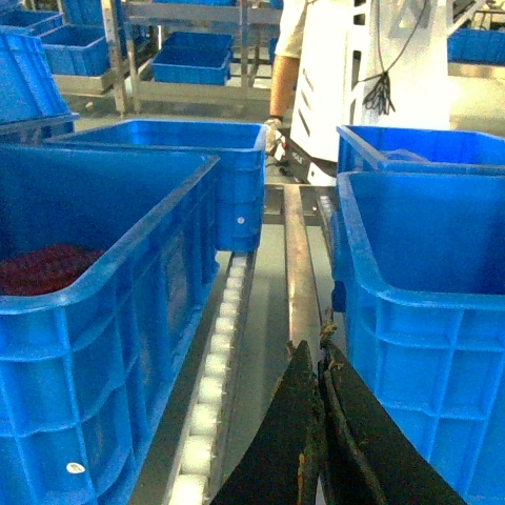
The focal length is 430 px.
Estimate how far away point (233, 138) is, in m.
1.05
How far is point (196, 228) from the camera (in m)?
0.49
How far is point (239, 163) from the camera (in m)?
0.65
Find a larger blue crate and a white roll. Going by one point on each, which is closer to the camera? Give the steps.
Larger blue crate: at (55, 381), depth ≈ 21.9 cm
White roll: at (197, 451), depth ≈ 33.4 cm
Depths: 21.9 < 33.4
Answer: larger blue crate
